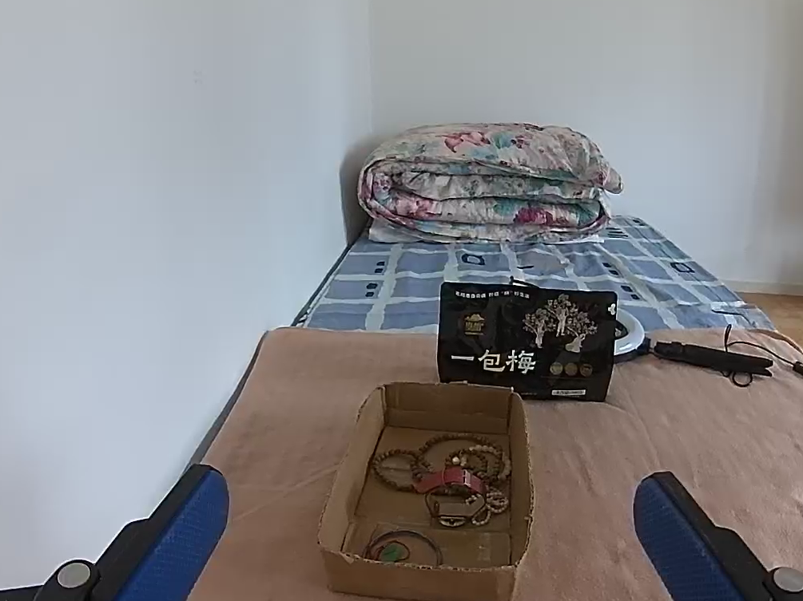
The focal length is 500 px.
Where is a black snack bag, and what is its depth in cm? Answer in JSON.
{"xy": [537, 342], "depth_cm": 63.9}
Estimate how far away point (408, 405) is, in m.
0.589
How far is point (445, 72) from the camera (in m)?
1.606
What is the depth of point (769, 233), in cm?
176.8
